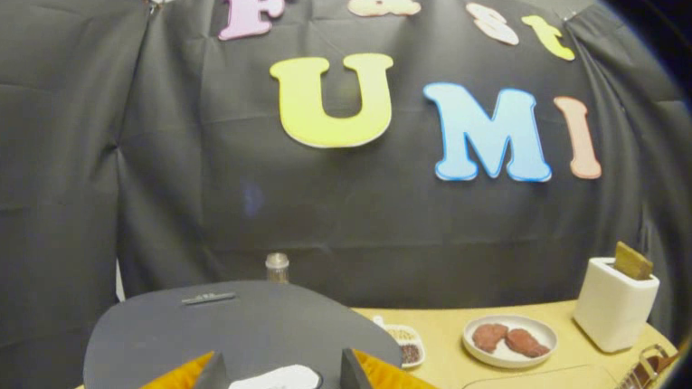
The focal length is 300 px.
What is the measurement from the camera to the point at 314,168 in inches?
29.46

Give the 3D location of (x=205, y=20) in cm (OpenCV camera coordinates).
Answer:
(-48.3, -81.3, 85.1)

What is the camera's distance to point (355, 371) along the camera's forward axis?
0.119m

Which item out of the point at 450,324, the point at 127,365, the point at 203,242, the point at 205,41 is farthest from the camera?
the point at 205,41

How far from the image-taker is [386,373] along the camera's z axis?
0.379 ft

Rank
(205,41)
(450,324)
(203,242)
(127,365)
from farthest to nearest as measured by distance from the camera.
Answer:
(205,41), (203,242), (450,324), (127,365)

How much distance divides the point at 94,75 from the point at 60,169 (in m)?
0.421

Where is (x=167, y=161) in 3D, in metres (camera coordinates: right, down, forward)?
(-0.529, -0.131, 0.752)

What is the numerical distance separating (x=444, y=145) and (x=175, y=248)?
83.3cm

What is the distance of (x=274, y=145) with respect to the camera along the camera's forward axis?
0.756m

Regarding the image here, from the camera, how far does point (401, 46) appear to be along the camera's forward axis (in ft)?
2.600

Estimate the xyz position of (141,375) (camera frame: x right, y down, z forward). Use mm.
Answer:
(-123, 128, 112)

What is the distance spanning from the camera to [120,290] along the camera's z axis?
0.699 meters

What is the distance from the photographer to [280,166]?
75.0 cm

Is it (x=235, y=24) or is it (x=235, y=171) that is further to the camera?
(x=235, y=24)

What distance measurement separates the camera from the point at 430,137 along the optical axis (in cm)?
75.3

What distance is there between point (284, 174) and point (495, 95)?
698 mm

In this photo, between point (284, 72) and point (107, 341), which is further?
point (284, 72)

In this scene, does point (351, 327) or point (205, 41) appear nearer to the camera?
point (351, 327)

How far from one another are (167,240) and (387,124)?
2.402 feet

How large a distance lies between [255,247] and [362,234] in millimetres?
285

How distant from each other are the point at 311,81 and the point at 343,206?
41.4 cm

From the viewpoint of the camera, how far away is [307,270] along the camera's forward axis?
72.1 cm
